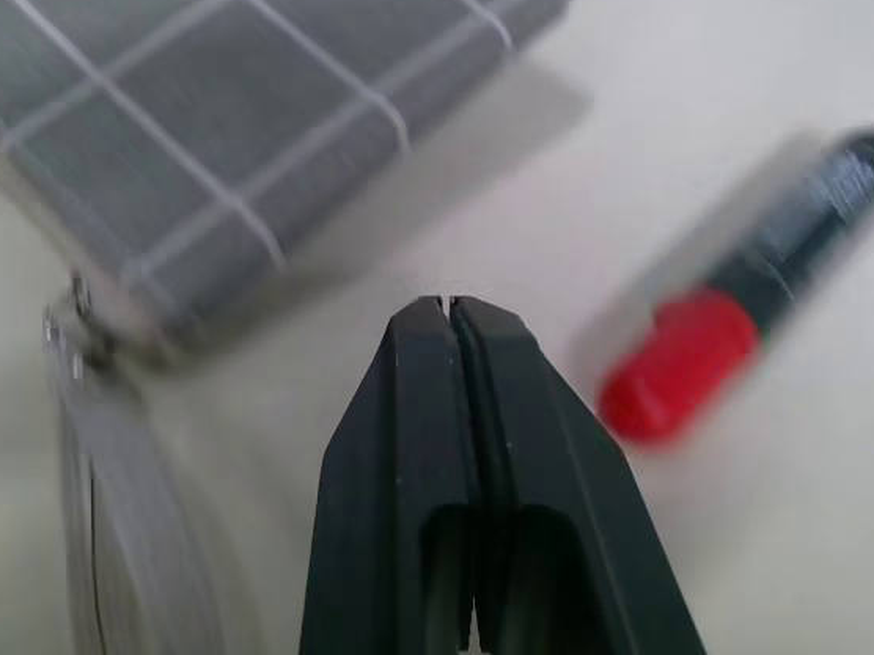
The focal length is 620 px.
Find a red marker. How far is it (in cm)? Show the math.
Pixel: (709, 332)
Endpoints: (728, 257), (785, 313)
Apparent size = √((785 - 728)² + (313 - 257)²) = 80 px
Actual size ≈ 1.6 cm
Distance from the camera = focal length · actual size / apparent size = 620 · 1.6 / 80 = 12.4 cm
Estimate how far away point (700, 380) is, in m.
0.117
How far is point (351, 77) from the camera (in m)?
0.129
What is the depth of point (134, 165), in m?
0.110
